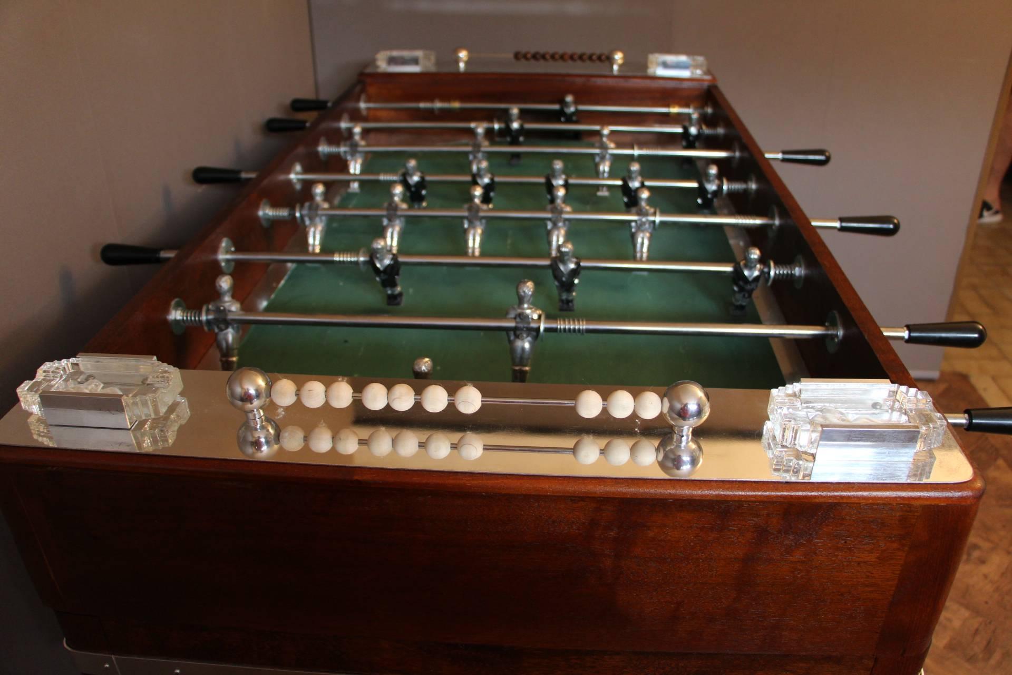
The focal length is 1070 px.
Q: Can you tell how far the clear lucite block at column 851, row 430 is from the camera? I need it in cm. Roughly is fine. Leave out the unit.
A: 89
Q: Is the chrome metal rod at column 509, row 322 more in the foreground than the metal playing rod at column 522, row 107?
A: yes
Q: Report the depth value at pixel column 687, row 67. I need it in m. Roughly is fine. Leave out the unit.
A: 2.05
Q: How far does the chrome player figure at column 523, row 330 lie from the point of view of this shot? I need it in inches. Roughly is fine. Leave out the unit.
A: 45
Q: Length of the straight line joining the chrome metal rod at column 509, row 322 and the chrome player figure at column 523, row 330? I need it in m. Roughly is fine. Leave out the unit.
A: 0.02
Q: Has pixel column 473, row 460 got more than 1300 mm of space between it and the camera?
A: no
